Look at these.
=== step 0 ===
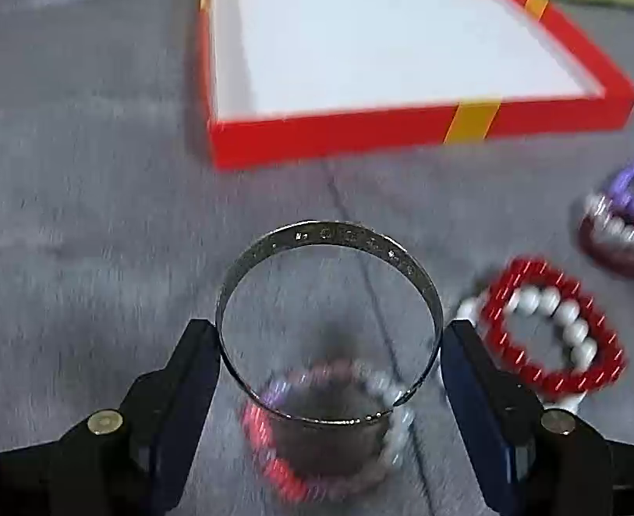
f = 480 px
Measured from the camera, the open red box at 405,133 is 9 inches away.
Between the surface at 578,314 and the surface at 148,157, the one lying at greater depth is the surface at 148,157.
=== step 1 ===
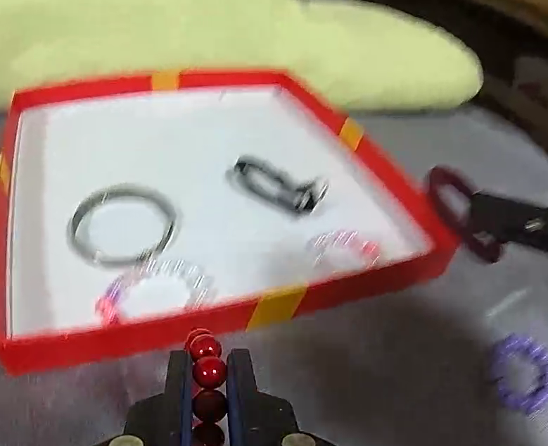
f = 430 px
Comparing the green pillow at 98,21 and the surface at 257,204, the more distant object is the green pillow at 98,21.
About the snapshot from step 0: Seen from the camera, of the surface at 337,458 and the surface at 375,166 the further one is the surface at 375,166.
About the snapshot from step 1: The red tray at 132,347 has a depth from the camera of 7 inches.
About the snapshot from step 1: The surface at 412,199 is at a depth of 11 inches.
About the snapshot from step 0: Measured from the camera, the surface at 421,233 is 8 inches away.
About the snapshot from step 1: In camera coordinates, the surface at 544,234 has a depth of 6 inches.
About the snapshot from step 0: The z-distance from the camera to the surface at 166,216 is 8 inches.
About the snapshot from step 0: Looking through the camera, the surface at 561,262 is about 8 inches away.
